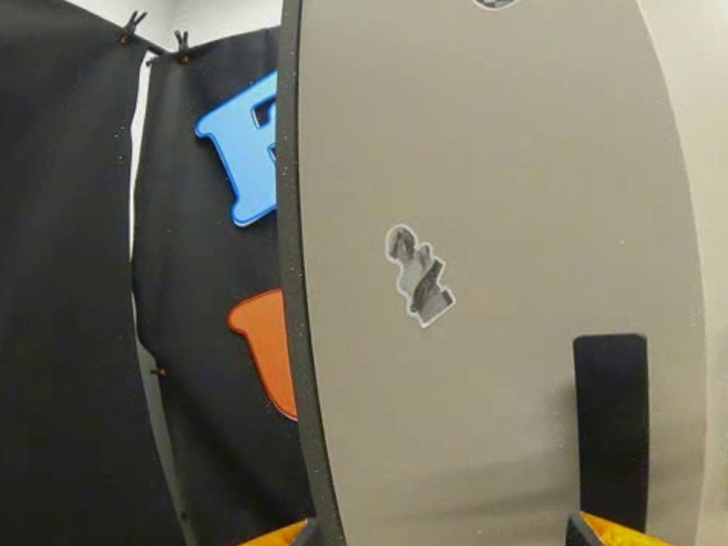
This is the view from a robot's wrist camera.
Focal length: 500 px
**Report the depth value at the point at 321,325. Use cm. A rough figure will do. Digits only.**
32

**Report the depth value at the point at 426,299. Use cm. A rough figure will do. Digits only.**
26

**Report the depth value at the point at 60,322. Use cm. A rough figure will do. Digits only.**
73

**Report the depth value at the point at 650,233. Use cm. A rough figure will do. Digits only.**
19

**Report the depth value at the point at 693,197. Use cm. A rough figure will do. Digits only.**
17

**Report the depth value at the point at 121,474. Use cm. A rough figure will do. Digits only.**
78

